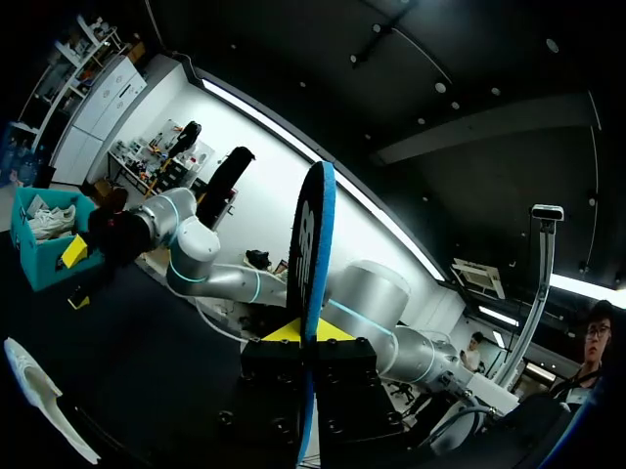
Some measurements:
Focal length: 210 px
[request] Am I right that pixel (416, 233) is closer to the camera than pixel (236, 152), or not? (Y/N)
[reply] N.
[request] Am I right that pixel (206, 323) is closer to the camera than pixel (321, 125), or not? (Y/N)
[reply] Y.
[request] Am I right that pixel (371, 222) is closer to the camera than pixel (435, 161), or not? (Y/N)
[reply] N.
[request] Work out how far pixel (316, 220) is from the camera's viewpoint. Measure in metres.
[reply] 0.09 metres.
